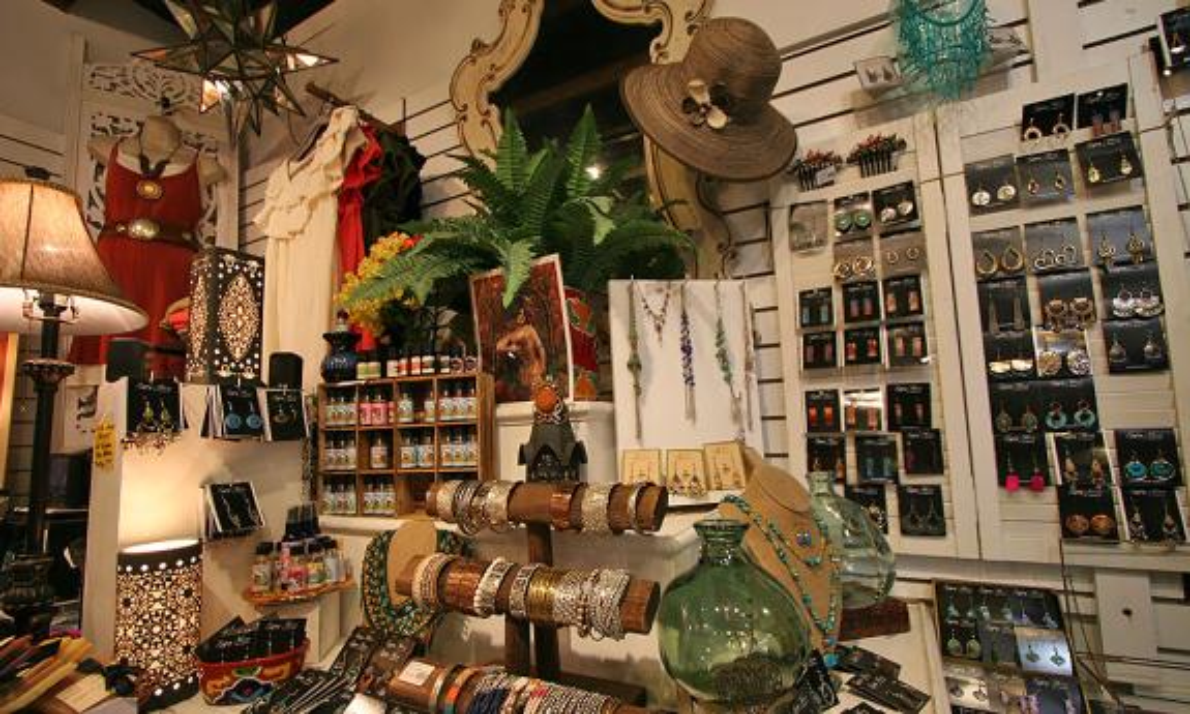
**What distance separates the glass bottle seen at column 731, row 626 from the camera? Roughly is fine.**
0.9m

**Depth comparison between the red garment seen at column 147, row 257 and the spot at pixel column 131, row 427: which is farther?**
the red garment seen at column 147, row 257

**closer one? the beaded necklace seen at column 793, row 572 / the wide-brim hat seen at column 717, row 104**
the beaded necklace

